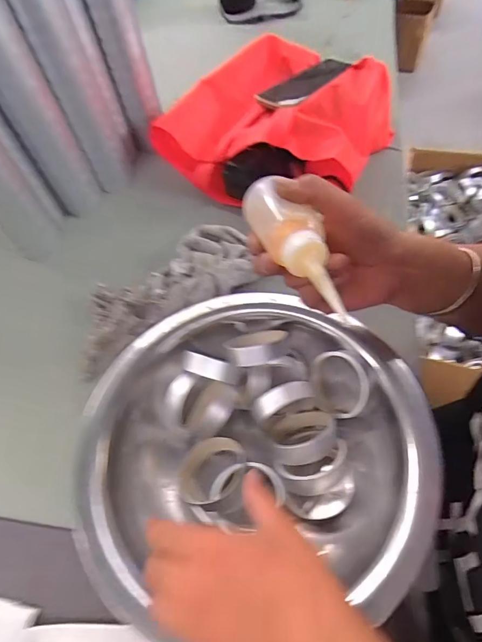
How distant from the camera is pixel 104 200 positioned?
2.133ft

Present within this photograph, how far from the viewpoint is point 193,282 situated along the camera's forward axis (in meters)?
0.50

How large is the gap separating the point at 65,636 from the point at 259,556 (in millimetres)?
217

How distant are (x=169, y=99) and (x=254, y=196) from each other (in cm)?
108.5

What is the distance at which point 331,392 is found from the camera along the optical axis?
415 mm

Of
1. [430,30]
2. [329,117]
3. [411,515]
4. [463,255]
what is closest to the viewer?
[411,515]

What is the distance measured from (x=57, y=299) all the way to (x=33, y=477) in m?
0.23

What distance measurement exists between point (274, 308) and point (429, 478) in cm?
21.5

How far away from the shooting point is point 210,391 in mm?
404

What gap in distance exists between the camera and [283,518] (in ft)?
0.89

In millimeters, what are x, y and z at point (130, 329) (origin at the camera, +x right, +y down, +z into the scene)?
(-137, 10, 497)

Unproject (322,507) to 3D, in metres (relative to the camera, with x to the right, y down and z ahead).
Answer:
(0.076, 0.172, 0.358)

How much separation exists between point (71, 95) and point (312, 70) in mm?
352

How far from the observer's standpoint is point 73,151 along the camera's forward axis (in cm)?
58.4

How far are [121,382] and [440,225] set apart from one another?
866 mm

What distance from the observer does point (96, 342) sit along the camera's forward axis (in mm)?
480

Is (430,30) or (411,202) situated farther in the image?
(430,30)

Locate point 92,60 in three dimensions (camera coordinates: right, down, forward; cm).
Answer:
(-20.7, -36.5, 56.2)

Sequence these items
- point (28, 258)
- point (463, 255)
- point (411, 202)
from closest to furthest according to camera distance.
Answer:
point (463, 255) → point (28, 258) → point (411, 202)

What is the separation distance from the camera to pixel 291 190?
285mm

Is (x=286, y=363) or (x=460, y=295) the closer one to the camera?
(x=460, y=295)

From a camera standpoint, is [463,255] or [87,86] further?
[87,86]

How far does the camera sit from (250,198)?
0.32 metres
